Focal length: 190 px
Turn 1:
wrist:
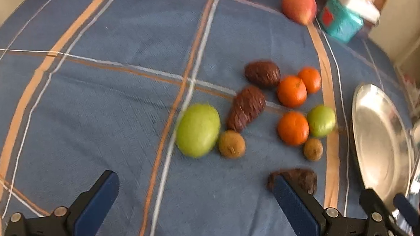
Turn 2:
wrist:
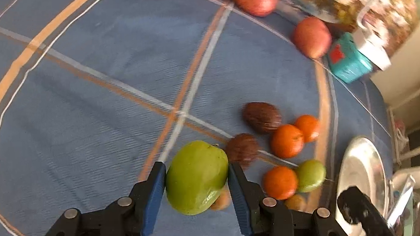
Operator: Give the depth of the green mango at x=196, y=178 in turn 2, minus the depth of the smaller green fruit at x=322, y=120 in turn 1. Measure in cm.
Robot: -7.1 centimeters.
